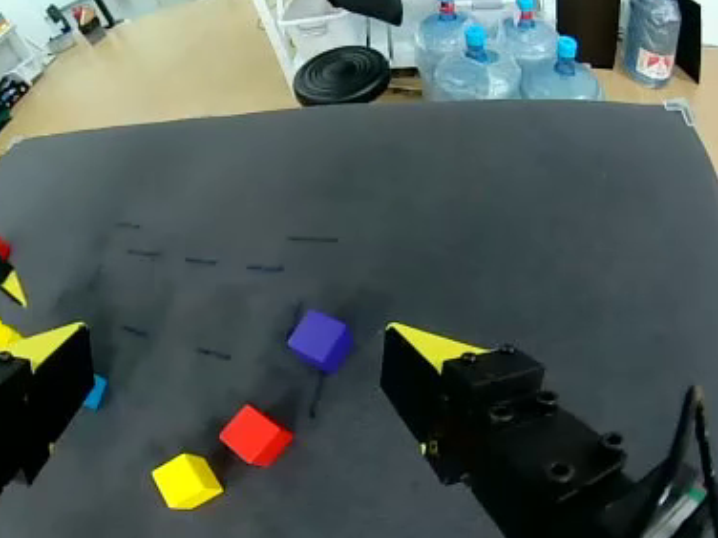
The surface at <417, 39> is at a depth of 1.16 m.
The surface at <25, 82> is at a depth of 2.83 m.
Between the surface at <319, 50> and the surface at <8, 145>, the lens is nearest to the surface at <319, 50>.
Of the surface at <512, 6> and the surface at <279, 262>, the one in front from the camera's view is the surface at <279, 262>.
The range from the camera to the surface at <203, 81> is 2.02 m.
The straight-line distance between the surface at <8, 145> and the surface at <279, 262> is 3.51 m.
